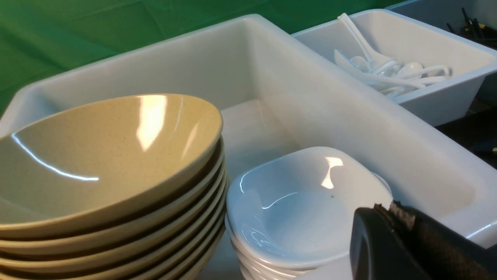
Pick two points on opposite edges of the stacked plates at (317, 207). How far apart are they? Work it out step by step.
Real size ≈ 13.6 cm
Edge pixels: (230, 239), (387, 183)
Apparent size = √((387 - 230)² + (239 - 183)²) = 167 px
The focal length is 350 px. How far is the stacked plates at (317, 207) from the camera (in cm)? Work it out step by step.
Depth = focal length · real size / apparent size = 350 · 13.6 / 167 = 28.5 cm
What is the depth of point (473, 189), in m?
0.231
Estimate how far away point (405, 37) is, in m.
0.603
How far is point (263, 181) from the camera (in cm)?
32.2
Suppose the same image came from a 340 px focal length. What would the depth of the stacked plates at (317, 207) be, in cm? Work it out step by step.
Depth = focal length · real size / apparent size = 340 · 13.6 / 167 = 27.7 cm
